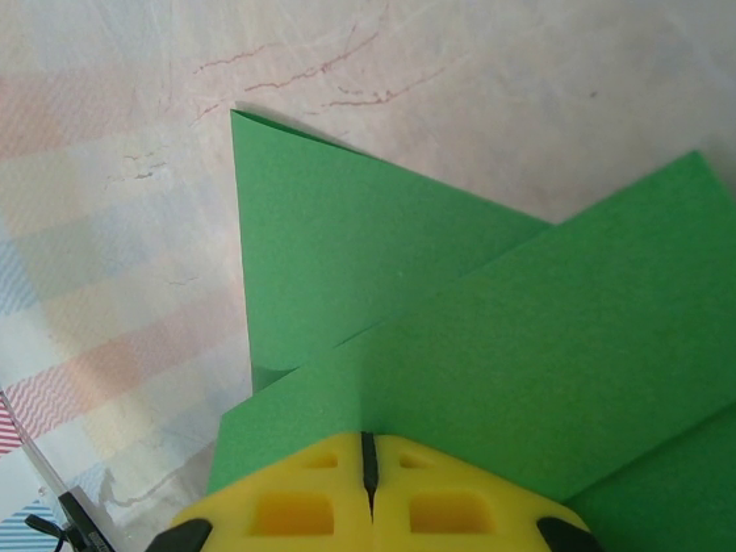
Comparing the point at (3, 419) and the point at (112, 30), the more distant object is the point at (3, 419).
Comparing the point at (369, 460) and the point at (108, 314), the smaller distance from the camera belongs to the point at (369, 460).
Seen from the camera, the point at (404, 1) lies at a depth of 57 millimeters.
